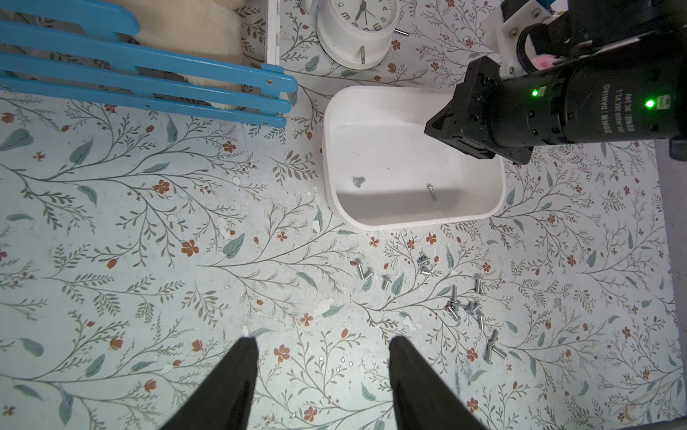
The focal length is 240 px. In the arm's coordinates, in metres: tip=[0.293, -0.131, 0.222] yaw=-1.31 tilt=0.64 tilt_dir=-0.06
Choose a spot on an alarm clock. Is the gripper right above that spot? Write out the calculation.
Alarm clock: pixel (353, 33)
Going straight down, the gripper lands at: (289, 280)
Error right in the image ≈ 0.073 m
Error up in the image ≈ 0.295 m
Image right, in the arm's axes = (cos(yaw), sin(yaw)) = (cos(-1.31), sin(-1.31)) = (0.258, -0.966)
Image up, in the arm's axes = (-sin(yaw), cos(yaw)) = (0.966, 0.258)
Move = error right × image right + error up × image up = 0.073 × (0.258, -0.966) + 0.295 × (0.966, 0.258) = (0.304, 0.006) m
Target = tip + move = (0.293, -0.131) + (0.304, 0.006) = (0.597, -0.125) m
Distance to move = √(0.304² + 0.006²) = 0.304 m
Lined up (within 0.02 m)? 0.304 ≥ 0.02, so no
